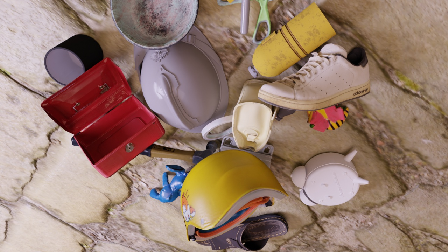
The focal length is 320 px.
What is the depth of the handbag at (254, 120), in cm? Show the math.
Edge pixels: (262, 80), (243, 149)
Real span parallel to the image plane ≈ 14.6 cm
Span in the image = √((262 - 243)² + (149 - 80)²) = 72 px
Depth = focal length × real span / span in the image = 320 × 14.6 / 72 = 64.9 cm
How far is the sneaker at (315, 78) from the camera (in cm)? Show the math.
Edge pixels: (258, 97), (368, 62)
Real span parallel to the image plane ≈ 20.6 cm
Span in the image = √((368 - 258)² + (97 - 62)²) = 115 px
Depth = focal length × real span / span in the image = 320 × 20.6 / 115 = 57.3 cm
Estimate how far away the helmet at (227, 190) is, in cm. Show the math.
Edge pixels: (187, 239), (280, 184)
Real span parallel to the image plane ≈ 22.3 cm
Span in the image = √((280 - 187)² + (239 - 184)²) = 108 px
Depth = focal length × real span / span in the image = 320 × 22.3 / 108 = 66.1 cm
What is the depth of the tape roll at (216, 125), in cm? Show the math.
Edge pixels: (201, 132), (231, 121)
Real span parallel to the image plane ≈ 7.0 cm
Span in the image = √((231 - 201)² + (132 - 121)²) = 32 px
Depth = focal length × real span / span in the image = 320 × 7.0 / 32 = 70.0 cm
